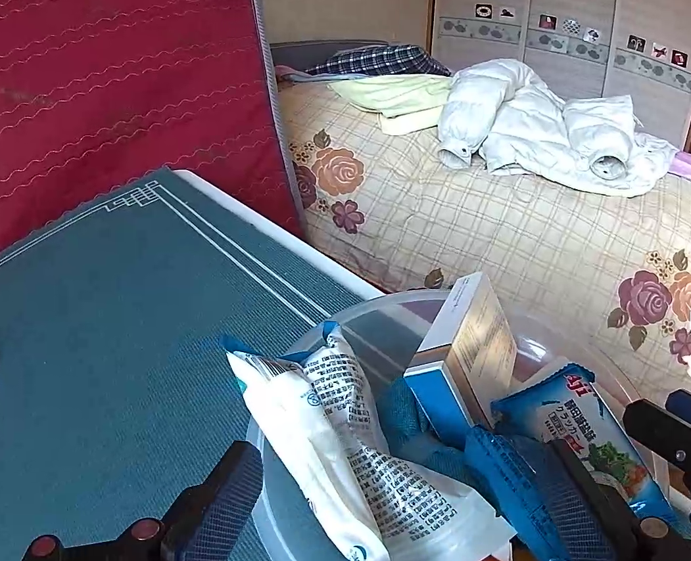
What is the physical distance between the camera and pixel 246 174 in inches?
29.92

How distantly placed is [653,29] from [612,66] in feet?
1.749

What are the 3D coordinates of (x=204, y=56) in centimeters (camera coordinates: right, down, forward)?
(-27.3, -42.1, 64.3)

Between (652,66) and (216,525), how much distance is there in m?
3.744

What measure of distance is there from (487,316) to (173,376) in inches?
8.32

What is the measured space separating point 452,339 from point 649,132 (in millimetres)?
3629

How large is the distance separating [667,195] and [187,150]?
110.0cm

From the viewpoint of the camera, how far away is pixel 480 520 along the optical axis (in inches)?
5.02

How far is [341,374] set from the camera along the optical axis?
16.7 cm

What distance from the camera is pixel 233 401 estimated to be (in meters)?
0.244

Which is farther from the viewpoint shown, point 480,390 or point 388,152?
point 388,152

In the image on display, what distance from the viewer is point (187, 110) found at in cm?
64.8

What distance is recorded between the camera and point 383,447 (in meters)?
0.158

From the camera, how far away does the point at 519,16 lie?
264.4 centimetres

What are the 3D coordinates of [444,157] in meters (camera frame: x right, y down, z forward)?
(0.231, -0.306, 0.940)

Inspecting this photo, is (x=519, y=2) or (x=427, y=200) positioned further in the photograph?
(x=519, y=2)

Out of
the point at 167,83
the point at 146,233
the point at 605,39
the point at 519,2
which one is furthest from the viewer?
the point at 519,2

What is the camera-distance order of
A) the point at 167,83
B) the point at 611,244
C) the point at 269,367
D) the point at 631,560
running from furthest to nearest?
the point at 611,244 → the point at 167,83 → the point at 269,367 → the point at 631,560

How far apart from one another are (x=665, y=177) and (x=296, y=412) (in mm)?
1150

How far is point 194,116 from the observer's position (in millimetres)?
660

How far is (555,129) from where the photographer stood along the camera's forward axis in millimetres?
894

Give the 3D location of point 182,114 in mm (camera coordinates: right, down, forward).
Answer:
(-296, -301, 644)

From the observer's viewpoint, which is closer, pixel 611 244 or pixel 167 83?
pixel 167 83
